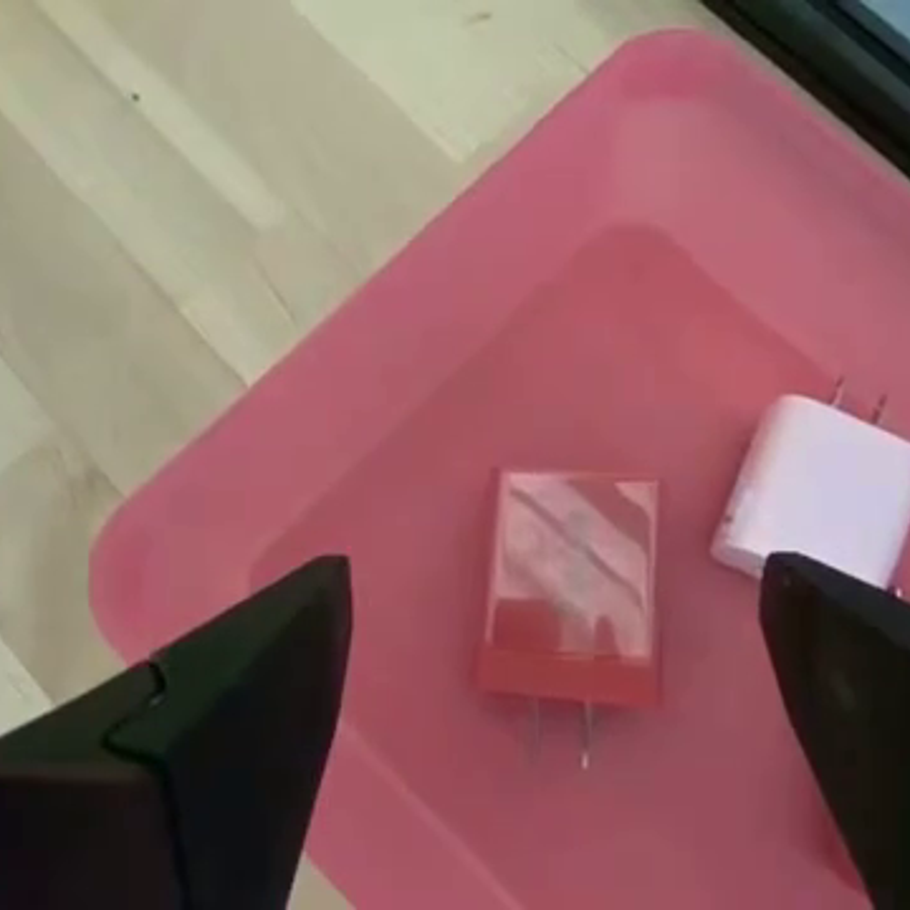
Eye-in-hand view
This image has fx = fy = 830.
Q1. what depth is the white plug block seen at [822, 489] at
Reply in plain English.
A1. It's roughly 20.3 centimetres from the lens.

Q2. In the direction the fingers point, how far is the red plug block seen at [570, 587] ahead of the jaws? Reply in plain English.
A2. 7.8 centimetres more.

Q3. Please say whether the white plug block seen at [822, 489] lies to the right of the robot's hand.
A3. Yep

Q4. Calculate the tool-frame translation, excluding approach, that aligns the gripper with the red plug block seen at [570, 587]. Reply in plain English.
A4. Aligning the claw with the red plug block seen at [570, 587] in gripper coordinates takes 0.9 centimetres right and 4.4 centimetres down.

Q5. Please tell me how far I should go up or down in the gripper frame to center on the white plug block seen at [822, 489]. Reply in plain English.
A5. The gripper's vertical error to the white plug block seen at [822, 489], expressed in its own frame, is 2.4 centimetres down.

